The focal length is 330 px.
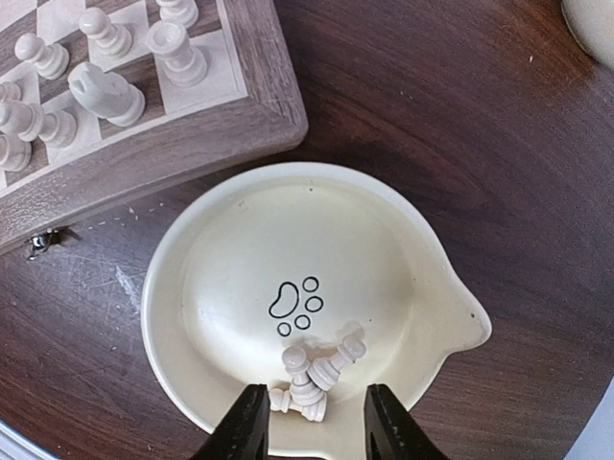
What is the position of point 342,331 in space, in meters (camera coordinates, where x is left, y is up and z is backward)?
(-0.014, -0.049, -0.148)

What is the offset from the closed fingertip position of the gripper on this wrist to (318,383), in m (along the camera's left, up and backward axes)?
(-0.002, -0.018, -0.047)

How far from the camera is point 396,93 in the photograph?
151 mm

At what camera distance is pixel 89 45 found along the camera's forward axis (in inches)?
4.20

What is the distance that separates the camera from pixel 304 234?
0.140 m

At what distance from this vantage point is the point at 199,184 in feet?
0.472

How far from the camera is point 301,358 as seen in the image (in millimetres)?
141

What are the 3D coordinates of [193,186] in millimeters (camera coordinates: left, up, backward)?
(55, 19, -144)

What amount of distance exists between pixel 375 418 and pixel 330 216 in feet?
0.273

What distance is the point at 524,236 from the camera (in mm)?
168

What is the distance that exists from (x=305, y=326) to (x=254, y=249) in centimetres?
4.2

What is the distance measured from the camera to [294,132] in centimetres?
12.3

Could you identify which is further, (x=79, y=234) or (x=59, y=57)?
(x=79, y=234)

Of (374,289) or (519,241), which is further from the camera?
(519,241)

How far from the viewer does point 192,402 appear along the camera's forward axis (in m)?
0.119

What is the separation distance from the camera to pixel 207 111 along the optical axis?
4.63 inches

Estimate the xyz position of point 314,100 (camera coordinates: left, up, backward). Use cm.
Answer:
(-0.1, 6.0, -14.6)

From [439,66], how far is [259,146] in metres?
0.109

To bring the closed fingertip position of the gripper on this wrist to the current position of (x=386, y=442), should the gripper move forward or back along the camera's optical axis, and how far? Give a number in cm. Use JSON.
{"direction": "back", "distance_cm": 2.3}

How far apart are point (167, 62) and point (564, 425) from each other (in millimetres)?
389

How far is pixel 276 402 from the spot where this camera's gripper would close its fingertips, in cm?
5.8

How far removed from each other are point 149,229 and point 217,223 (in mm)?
39

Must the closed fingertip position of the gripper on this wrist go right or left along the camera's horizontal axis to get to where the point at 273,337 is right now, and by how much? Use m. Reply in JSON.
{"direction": "left", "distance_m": 0.019}

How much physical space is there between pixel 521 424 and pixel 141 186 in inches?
11.70

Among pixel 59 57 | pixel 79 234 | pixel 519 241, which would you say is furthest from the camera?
pixel 519 241

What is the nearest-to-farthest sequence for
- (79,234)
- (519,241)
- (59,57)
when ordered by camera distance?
(59,57), (79,234), (519,241)

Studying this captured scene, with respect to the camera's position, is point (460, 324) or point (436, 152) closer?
point (460, 324)
